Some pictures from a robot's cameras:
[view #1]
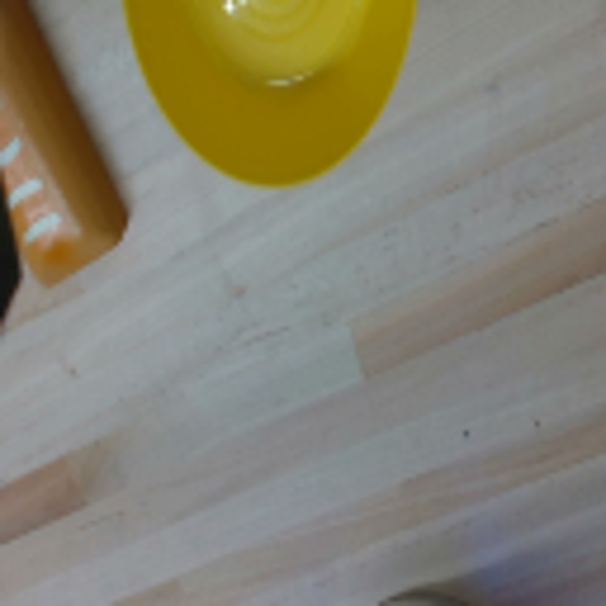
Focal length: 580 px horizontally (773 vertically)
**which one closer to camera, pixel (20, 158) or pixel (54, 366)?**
pixel (20, 158)

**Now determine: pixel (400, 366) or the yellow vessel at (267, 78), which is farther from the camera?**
pixel (400, 366)

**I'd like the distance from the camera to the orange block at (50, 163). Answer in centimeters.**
28.7

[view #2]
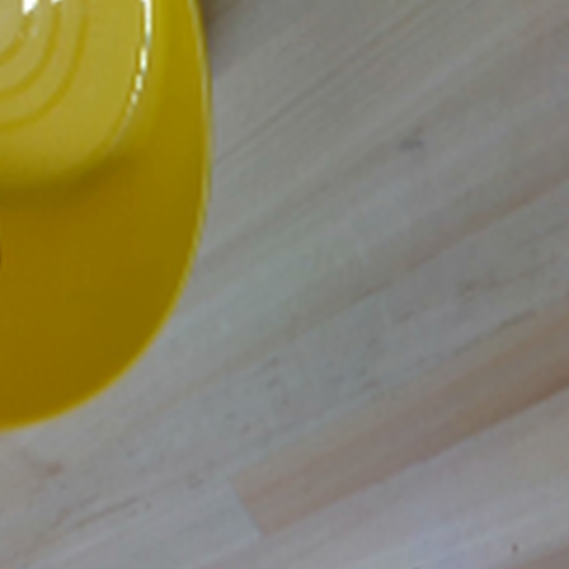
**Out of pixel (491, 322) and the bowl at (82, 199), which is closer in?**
bowl at (82, 199)

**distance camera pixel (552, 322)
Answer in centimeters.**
19.8

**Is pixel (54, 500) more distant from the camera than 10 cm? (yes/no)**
Yes.

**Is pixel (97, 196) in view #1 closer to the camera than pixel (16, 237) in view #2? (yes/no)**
No.

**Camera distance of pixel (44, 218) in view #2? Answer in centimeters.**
15.8

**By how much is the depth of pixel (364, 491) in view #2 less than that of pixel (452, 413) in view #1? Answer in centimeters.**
12.9

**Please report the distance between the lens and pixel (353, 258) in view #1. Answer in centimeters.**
32.2

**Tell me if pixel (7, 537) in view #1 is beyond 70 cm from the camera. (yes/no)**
No.

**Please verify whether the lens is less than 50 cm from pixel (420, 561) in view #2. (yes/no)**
Yes.

